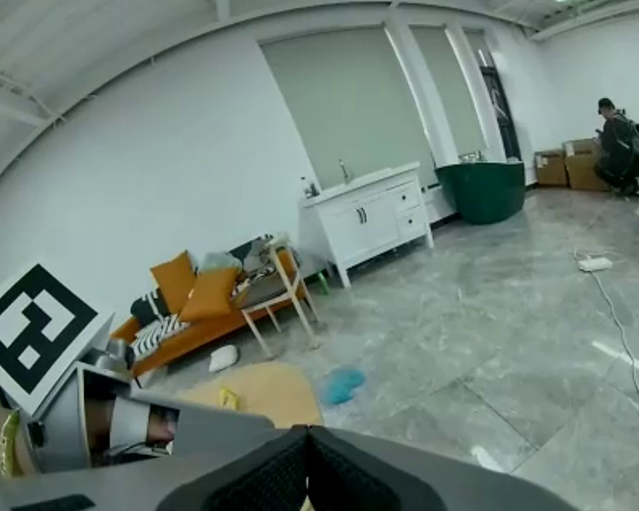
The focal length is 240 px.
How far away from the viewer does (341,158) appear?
249.6 cm

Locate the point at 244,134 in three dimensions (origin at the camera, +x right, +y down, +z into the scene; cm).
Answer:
(-67.5, -114.4, 217.1)

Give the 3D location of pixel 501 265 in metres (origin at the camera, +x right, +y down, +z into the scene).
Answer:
(1.260, 0.016, 1.493)

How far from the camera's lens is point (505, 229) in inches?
80.07

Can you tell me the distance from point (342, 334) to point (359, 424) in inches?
26.21

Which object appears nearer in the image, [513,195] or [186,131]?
[186,131]

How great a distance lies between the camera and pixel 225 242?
2.237 metres

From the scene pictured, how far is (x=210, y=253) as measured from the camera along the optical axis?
2116 millimetres

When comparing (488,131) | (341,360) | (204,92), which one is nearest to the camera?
(341,360)

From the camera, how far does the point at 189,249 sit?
2155 millimetres

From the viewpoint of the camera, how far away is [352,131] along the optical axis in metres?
2.512

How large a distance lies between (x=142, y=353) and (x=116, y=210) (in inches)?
54.62

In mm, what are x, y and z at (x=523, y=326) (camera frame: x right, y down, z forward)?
(955, 282, 912)

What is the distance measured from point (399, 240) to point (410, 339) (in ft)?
3.882

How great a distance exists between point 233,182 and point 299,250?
0.897 metres

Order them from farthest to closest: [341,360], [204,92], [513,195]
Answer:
[513,195] → [204,92] → [341,360]

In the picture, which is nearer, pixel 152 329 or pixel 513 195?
pixel 152 329

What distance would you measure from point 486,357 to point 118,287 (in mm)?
2943

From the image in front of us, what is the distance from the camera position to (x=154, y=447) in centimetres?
8.8

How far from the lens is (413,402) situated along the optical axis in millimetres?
783

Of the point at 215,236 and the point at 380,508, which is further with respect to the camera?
the point at 215,236

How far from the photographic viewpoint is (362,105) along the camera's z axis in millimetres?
2513

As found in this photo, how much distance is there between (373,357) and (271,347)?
0.764m
